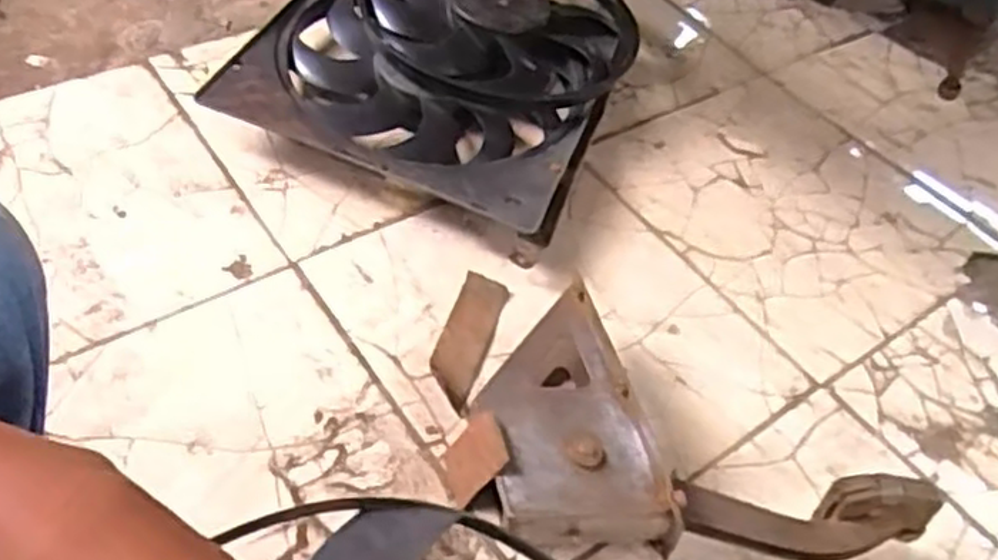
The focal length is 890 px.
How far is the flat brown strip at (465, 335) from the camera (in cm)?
93.3
